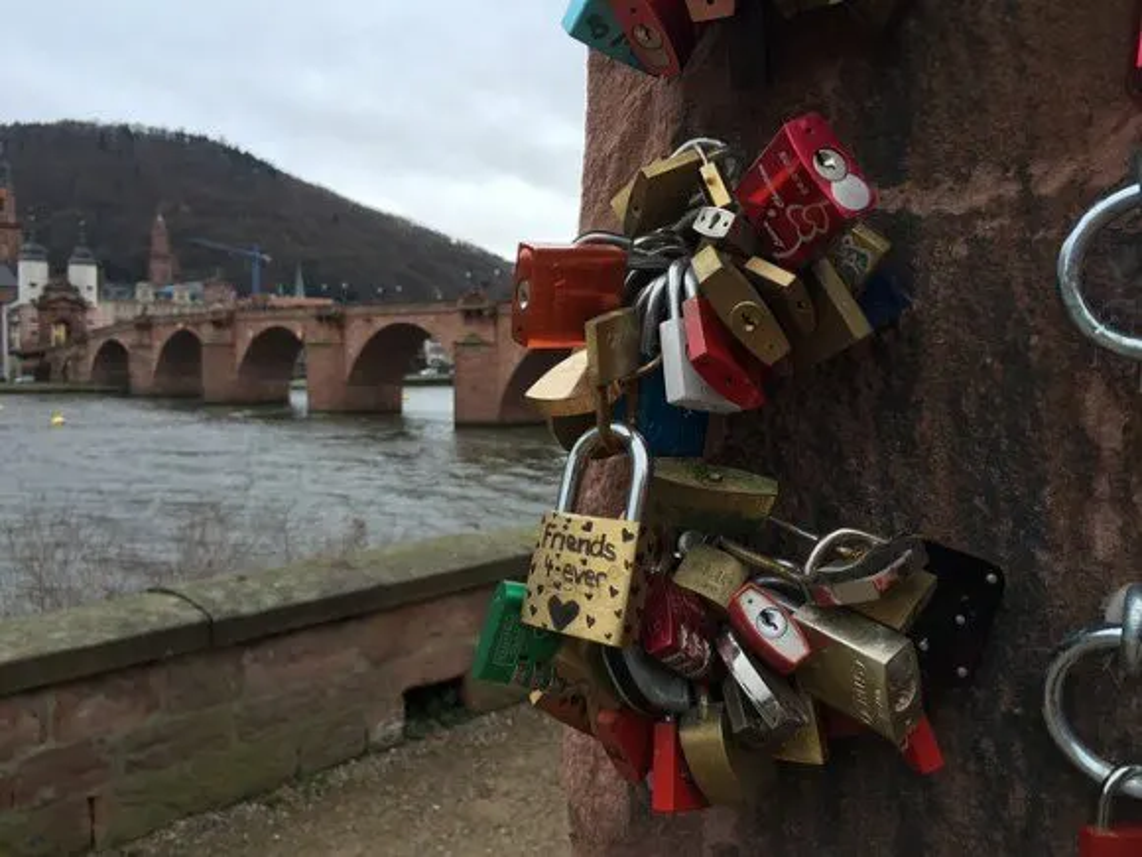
(1) Width across the red padlock located at x=804, y=192, please. [m] Leave out the unit.
Solution: 0.04
(2) How do the padlock located at x=591, y=556 and the silver padlock located at x=678, y=357 compare in size? Which is bigger?
Solution: padlock
(3) So how far is the green padlock located at x=514, y=643 from the red padlock located at x=804, y=192, in m? Leave out the unit.
Solution: 0.19
(4) the padlock located at x=591, y=556, width
[m] Leave out the unit.
Solution: 0.04
(5) Does the green padlock located at x=514, y=643 fit in 0.09 meters of space side to side?
Solution: yes
